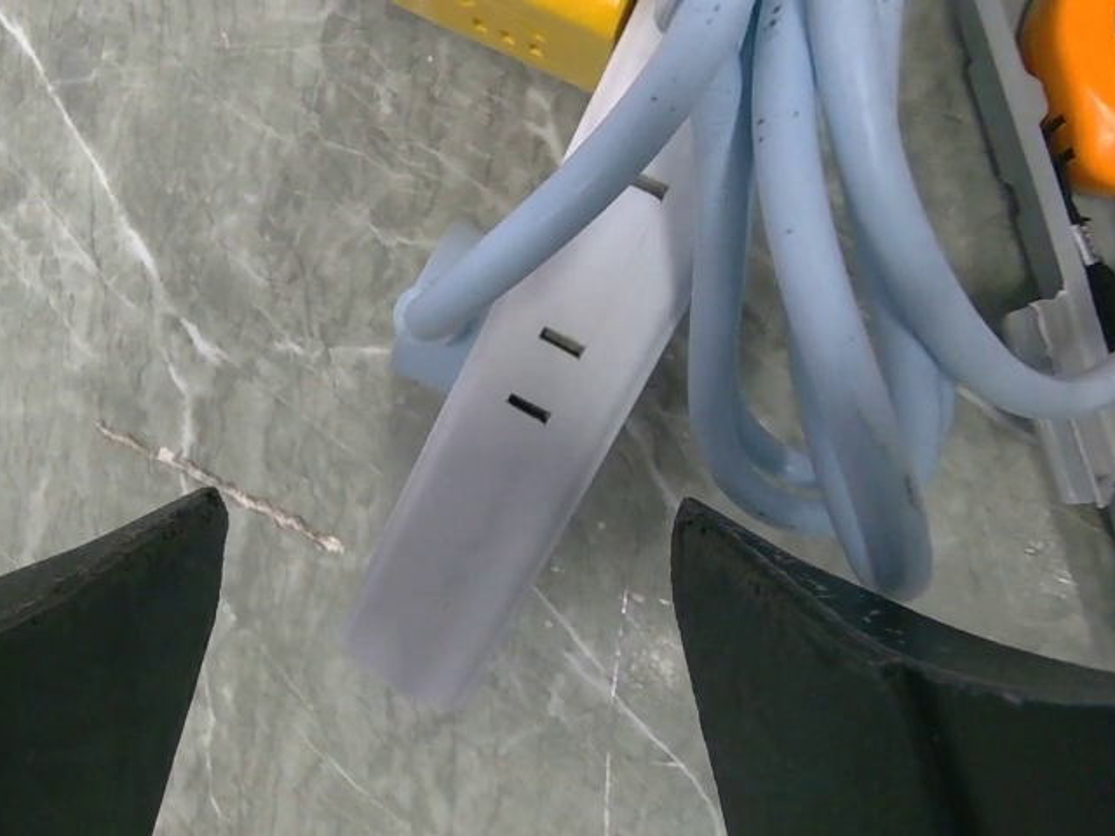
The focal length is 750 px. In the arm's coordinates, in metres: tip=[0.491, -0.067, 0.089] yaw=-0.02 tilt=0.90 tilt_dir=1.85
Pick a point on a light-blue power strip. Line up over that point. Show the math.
Light-blue power strip: at (509, 471)
Where the gripper would land: (448, 510)
Gap right in the image ≈ 0.016 m
Gap up in the image ≈ 0.009 m
Image right, in the arm's axes = (cos(yaw), sin(yaw)) = (cos(-0.02), sin(-0.02)) = (1.000, -0.020)
Image up, in the arm's axes = (-sin(yaw), cos(yaw)) = (0.020, 1.000)
Move = gap right × image right + gap up × image up = 0.016 × (1.000, -0.020) + 0.009 × (0.020, 1.000) = (0.016, 0.009) m
Goal = tip + move = (0.491, -0.067) + (0.016, 0.009) = (0.507, -0.058) m
Length of the move = √(0.016² + 0.009²) = 0.018 m
Lined up before the move (within 0.02 m)? 0.018 < 0.02, so yes
